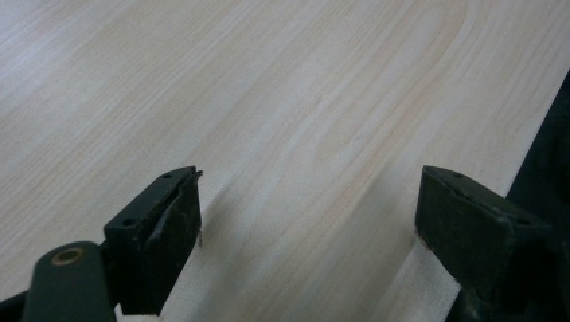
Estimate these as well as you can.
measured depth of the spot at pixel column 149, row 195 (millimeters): 74
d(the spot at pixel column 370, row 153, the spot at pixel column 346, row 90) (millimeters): 31
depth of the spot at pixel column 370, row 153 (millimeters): 119
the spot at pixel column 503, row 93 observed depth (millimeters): 127
